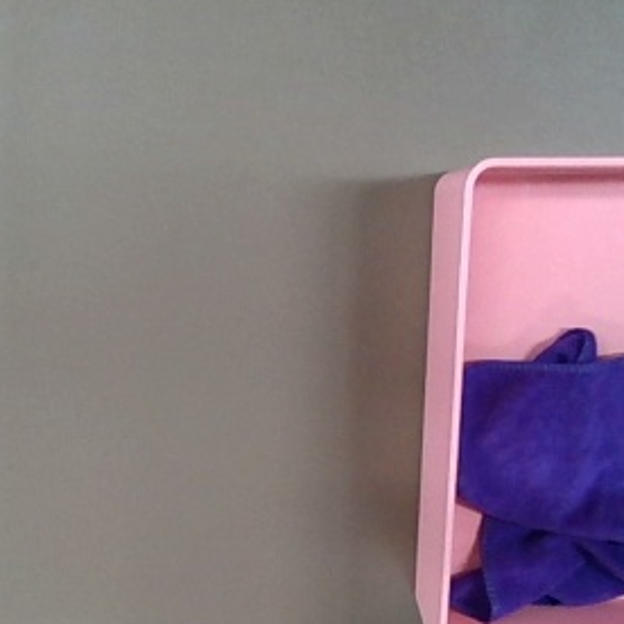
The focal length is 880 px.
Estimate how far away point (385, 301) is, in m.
0.57
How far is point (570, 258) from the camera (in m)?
0.56
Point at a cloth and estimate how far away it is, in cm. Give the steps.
Pixel: (573, 475)
Edge pixels: (568, 608), (586, 330)
Size in pixels = √((586 − 568)² + (608 − 330)²) = 279 px
Real size ≈ 20.0 cm
Depth = focal length × real size / size in pixels = 880 × 20.0 / 279 = 63.1 cm
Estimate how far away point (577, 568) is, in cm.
61.3
